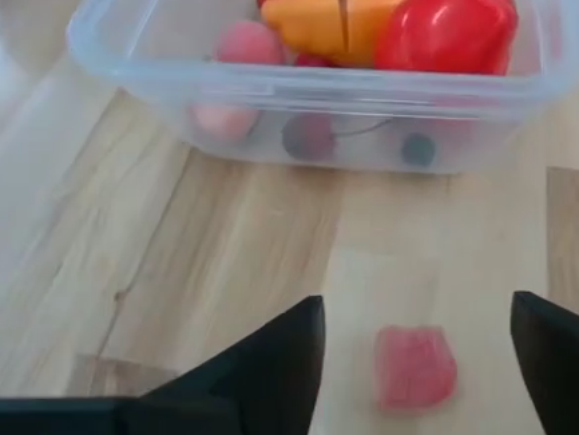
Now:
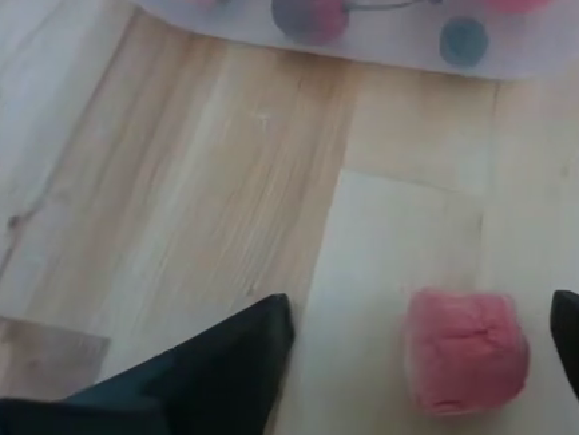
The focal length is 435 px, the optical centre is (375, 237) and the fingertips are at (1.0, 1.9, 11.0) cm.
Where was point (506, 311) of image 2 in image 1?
[438, 337]
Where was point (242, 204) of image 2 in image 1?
[264, 275]
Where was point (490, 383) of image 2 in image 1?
[428, 388]
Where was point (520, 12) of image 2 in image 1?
[455, 127]
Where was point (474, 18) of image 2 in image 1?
[423, 133]
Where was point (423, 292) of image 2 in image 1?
[387, 328]
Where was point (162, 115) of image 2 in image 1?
[211, 217]
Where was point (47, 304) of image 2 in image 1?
[139, 349]
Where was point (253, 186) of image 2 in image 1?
[271, 263]
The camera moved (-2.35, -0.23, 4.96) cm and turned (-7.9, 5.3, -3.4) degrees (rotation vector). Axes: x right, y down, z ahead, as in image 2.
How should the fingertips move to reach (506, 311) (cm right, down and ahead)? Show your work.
Match in image 1: (438, 337)
Lens distortion: small
With the camera's turn undone = (438, 337) rotated by (7.9, -5.3, 3.4) degrees = (392, 277)
Shift in x = 392 - 506 = -114 px
Pixels from centre = 392 - 375 = 17 px
Depth = (focal length * move right - pixels from centre * move ahead) / shift = (435 * (-2.35) - 17 * 4.96) / (-114) = (-1022.25 - 84.32) / (-114) = -1106.57 / (-114) = 9.7 cm
Right of the camera = (x - centre x) * depth / focal length = (506 - 375) * 9.7 / 435 = 2.9 cm
Down from the camera = (y - centre y) * depth / focal length = (311 - 237) * 9.7 / 435 = 1.7 cm
Offset = (right, down, depth) - fingertips = (2.9, 1.7, 9.7) - (1.0, 1.9, 11.0) = (1.9, -0.2, -1.3) cm
Between the fingers? yes
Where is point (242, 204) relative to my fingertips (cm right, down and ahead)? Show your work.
Match in image 1: (264, 275)
Lens distortion: small
With the camera's turn undone = (264, 275) rotated by (7.9, -5.3, 3.4) degrees = (220, 207)
Shift in x = 220 - 242 = -22 px
Pixels from centre = 220 - 375 = -155 px
Depth = (focal length * move right - pixels from centre * move ahead) / shift = (435 * (-2.35) - (-155) * 4.96) / (-22) = (-1022.25 - (-768.8)) / (-22) = -253.45 / (-22) = 11.5 cm
Right of the camera = (x - centre x) * depth / focal length = (242 - 375) * 11.5 / 435 = -3.5 cm
Down from the camera = (y - centre y) * depth / focal length = (204 - 237) * 11.5 / 435 = -0.9 cm
Offset = (right, down, depth) - fingertips = (-3.5, -0.9, 11.5) - (1.0, 1.9, 11.0) = (-4.5, -2.8, 0.5) cm
Between the fingers? no
